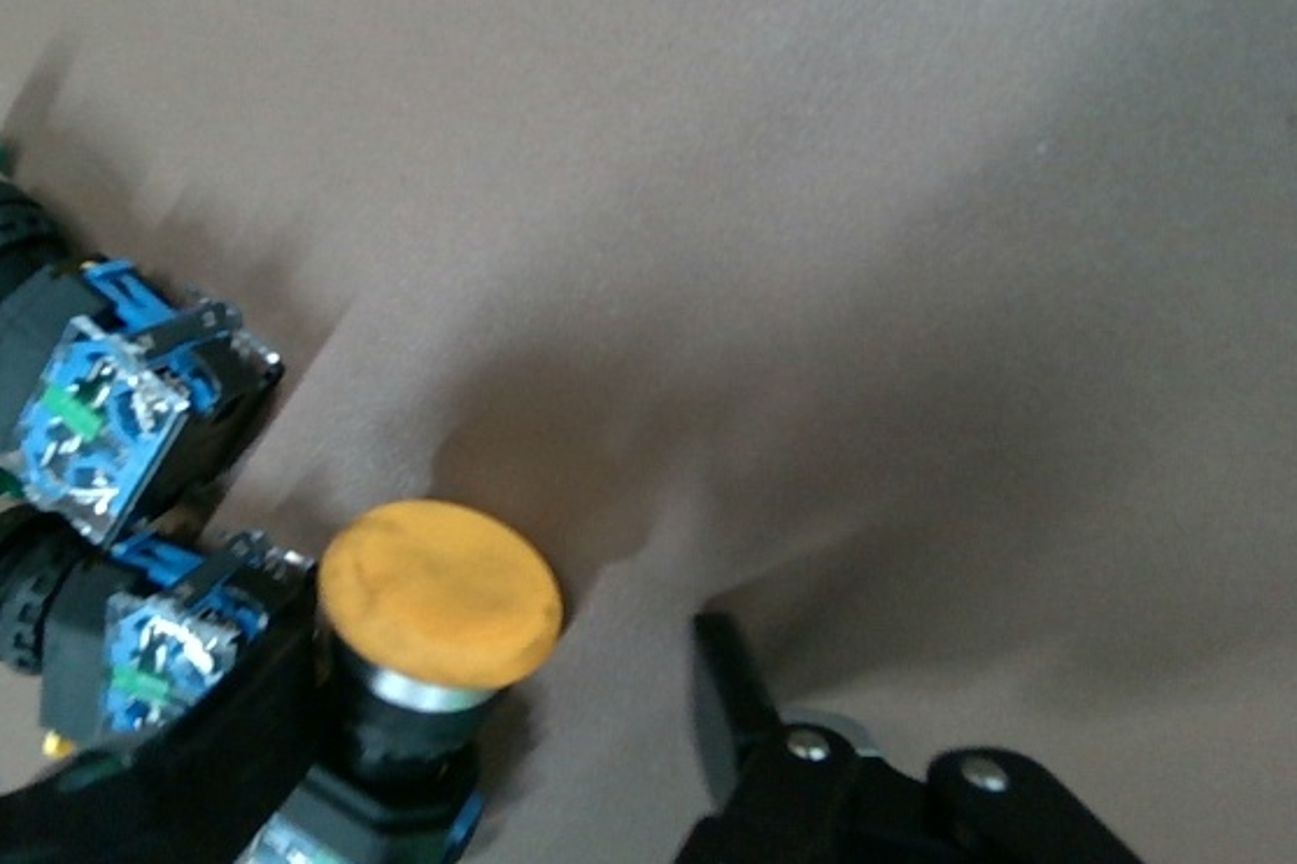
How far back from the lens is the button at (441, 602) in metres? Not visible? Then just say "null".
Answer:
Roughly 0.132 m from the viewpoint.
